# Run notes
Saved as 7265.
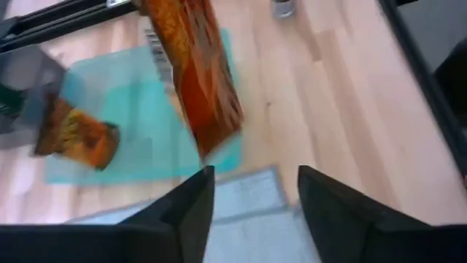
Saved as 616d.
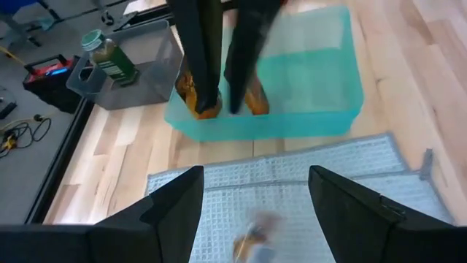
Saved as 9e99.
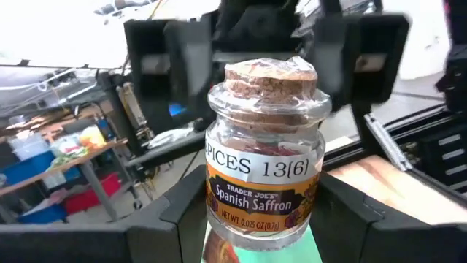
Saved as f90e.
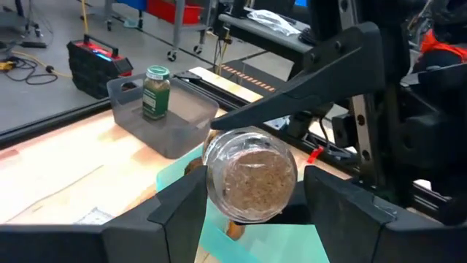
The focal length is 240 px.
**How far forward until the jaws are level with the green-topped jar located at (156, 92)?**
0.389m

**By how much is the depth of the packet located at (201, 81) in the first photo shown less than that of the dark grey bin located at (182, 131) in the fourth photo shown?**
0.327m

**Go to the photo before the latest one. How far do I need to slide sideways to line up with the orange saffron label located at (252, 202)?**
left by 0.005m

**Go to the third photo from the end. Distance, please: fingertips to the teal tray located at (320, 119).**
0.195m

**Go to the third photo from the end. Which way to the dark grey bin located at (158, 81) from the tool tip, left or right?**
left

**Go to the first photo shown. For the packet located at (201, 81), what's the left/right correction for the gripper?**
left by 0.023m

